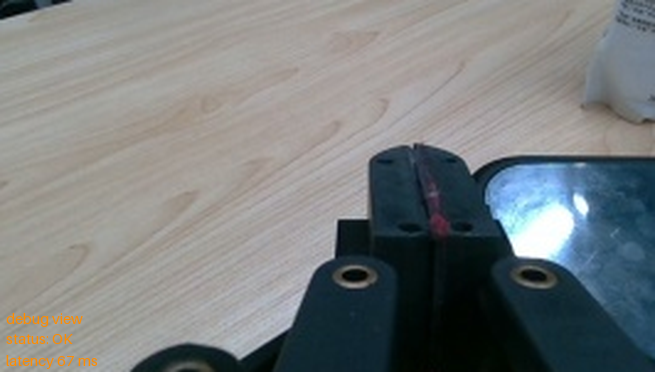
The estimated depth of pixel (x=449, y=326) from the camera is 3 inches.
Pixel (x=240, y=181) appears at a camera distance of 10 inches.
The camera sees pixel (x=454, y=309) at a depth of 3 inches.
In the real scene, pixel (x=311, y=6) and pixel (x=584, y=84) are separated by 8 inches, point to point.
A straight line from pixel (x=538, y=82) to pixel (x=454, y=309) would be 10 inches long.
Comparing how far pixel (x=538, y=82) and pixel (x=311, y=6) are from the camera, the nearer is pixel (x=538, y=82).
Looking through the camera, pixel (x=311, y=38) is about 14 inches away.
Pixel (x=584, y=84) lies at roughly 11 inches from the camera.
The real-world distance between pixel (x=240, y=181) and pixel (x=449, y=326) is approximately 7 inches.
